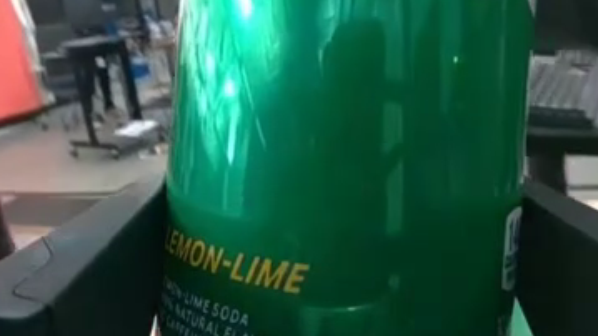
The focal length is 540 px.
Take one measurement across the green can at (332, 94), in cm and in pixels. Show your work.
Physical span ≈ 5.6 cm
Opposite edges: (177, 83), (524, 108)
Apparent span = sqrt((524 - 177)^2 + (108 - 83)^2) = 348 px
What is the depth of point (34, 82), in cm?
481.1
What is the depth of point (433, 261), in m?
0.078
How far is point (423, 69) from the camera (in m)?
0.075
